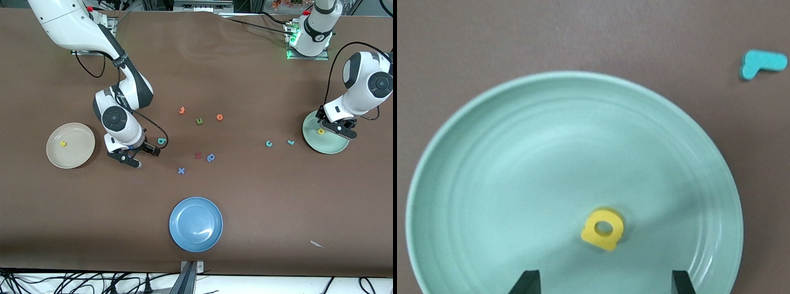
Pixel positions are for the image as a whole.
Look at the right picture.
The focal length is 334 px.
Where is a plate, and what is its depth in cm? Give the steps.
Location: (477, 173)
Endpoints: (405, 216), (742, 216)
Size in pixels = 742 - 405 = 337 px
True size ≈ 19.5 cm
Distance from the camera = focal length * true size / size in pixels = 334 * 19.5 / 337 = 19.3 cm
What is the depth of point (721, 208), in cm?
20.0
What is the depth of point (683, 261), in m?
0.219
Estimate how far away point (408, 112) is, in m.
0.206
